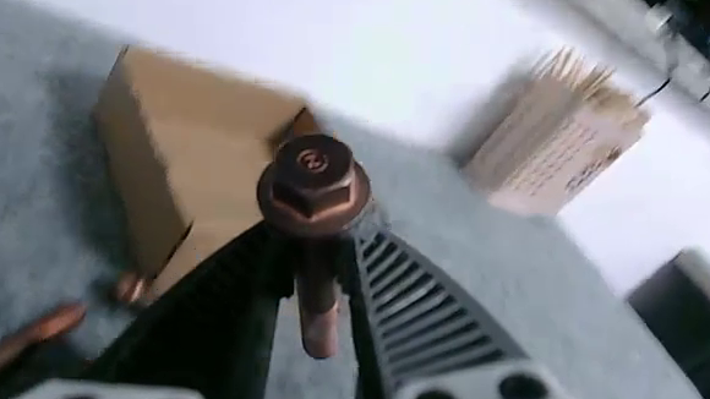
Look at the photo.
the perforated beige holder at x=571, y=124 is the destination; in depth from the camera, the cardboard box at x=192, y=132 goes farther
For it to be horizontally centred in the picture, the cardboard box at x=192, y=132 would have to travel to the right.
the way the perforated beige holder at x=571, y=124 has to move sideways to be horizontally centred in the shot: left.
